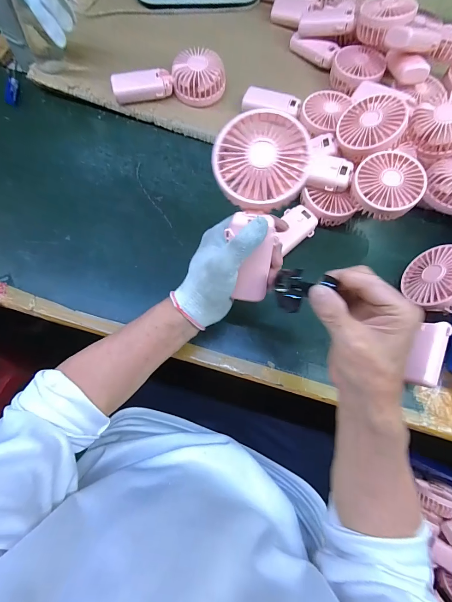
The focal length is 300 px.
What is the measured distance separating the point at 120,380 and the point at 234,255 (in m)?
0.176

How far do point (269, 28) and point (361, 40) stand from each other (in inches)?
7.25

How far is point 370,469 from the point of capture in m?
0.286

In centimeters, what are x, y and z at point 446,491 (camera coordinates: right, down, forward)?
(51.3, 44.2, 69.6)

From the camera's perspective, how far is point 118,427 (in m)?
0.465

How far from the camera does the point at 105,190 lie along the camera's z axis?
456mm

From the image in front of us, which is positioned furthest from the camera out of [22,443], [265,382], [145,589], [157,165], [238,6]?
[238,6]

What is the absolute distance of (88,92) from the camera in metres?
0.494

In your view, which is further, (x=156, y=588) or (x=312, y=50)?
(x=312, y=50)

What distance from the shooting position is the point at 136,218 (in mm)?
447

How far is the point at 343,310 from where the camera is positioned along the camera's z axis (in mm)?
249

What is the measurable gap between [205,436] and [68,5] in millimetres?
660

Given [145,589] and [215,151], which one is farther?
[215,151]

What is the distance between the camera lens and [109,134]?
49.5cm

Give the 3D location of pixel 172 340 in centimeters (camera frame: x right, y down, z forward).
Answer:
(-5.7, 4.2, 32.0)

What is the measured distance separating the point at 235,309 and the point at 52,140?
0.405 m

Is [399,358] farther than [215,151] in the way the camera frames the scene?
No

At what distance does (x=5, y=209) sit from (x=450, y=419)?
660 mm

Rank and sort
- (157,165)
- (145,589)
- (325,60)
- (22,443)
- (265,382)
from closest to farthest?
(145,589) → (22,443) → (265,382) → (157,165) → (325,60)

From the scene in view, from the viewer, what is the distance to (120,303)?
1.319 feet

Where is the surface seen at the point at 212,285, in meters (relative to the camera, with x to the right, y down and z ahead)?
(-0.012, -0.015, 0.282)

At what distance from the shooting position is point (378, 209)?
0.389 meters

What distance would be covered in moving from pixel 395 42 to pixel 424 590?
26.85 inches
